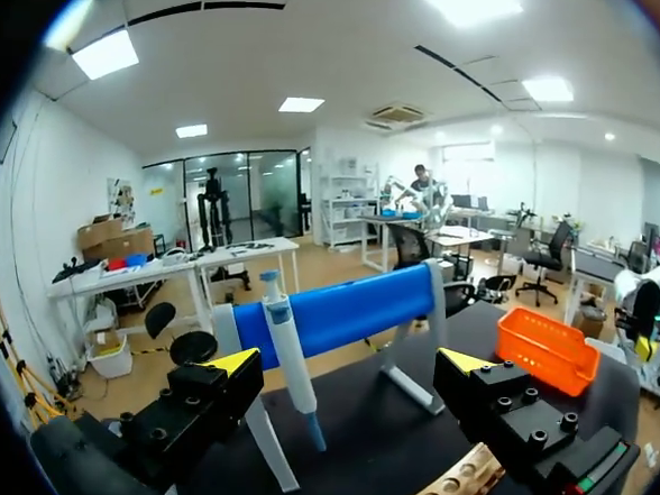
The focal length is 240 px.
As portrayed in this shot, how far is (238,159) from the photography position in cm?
512.7

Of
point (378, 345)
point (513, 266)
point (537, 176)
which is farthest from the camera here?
point (537, 176)

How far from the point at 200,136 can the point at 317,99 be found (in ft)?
8.926

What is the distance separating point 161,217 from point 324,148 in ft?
13.114

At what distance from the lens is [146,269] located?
4.378ft

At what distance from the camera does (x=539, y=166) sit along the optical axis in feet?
10.231

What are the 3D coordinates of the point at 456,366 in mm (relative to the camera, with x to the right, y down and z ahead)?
(49, 46, 75)

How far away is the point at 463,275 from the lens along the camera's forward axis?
8.061ft

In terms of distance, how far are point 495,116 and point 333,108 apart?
270.0 cm

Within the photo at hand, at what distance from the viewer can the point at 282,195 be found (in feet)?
18.653

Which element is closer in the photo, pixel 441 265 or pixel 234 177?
pixel 441 265

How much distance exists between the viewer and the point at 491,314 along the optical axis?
62.1 cm

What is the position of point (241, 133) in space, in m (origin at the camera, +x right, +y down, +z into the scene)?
(-1.938, -2.506, 4.517)

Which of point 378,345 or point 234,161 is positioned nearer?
point 378,345

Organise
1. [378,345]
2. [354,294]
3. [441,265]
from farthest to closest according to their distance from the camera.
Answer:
[441,265], [378,345], [354,294]

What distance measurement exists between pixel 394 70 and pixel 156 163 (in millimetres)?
5198

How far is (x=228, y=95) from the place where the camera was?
261.2 cm

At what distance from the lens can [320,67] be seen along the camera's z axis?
2.172 meters

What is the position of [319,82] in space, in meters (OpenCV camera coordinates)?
(-0.180, -2.164, 2.573)

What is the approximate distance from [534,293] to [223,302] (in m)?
3.847

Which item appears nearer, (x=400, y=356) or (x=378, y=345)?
(x=400, y=356)

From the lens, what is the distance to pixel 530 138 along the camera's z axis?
10.184ft

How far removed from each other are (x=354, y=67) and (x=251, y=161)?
3.734 metres
